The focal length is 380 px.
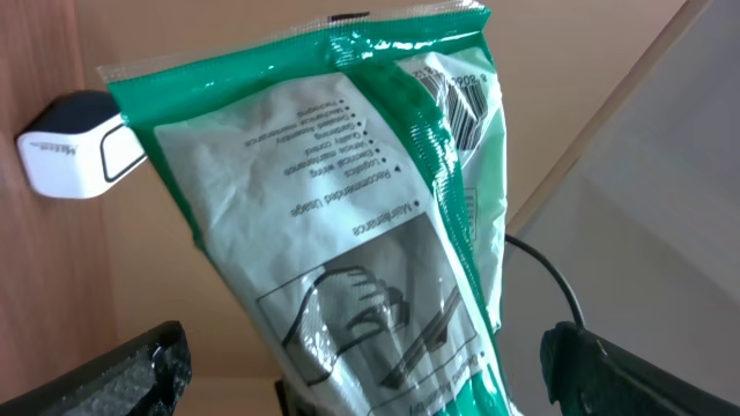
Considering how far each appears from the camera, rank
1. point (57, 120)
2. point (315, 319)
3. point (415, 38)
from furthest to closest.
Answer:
1. point (57, 120)
2. point (415, 38)
3. point (315, 319)

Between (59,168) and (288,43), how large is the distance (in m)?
0.397

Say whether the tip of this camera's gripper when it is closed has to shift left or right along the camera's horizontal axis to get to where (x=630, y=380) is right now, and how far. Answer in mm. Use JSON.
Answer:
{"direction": "right", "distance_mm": 48}

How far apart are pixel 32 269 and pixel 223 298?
380mm

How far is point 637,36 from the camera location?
0.583 m

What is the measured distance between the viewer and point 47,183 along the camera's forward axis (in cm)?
39.4

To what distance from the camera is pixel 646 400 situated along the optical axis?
6.4 cm

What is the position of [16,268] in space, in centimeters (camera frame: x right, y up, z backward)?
(-38.2, -6.4, -39.9)

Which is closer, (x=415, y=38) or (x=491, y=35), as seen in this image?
(x=415, y=38)

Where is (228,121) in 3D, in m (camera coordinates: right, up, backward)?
(-0.042, 0.026, -0.111)

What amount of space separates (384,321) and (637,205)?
0.886m

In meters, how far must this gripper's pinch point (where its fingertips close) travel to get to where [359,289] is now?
0.013

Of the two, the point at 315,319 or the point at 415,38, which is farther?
the point at 415,38

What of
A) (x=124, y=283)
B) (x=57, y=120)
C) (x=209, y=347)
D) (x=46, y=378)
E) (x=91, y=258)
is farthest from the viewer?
(x=209, y=347)

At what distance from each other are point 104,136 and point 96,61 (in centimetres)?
14.0

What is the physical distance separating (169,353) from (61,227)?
52.9 cm

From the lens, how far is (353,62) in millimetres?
130

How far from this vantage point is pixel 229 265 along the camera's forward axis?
9.4 cm

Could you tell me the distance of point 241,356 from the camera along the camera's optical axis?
36.04 inches

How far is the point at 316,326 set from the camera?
9.3cm

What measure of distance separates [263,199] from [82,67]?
524 millimetres

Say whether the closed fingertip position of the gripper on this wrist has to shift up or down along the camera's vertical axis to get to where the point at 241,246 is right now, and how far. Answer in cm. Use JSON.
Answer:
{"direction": "up", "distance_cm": 2.4}

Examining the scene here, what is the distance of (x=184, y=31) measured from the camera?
46.2 cm

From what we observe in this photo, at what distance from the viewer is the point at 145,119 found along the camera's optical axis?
108mm

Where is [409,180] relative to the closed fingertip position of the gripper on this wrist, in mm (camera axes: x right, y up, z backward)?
(12, 42, -12)

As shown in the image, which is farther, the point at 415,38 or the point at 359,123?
the point at 415,38

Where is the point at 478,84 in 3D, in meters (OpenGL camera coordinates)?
(0.041, 0.048, -0.144)
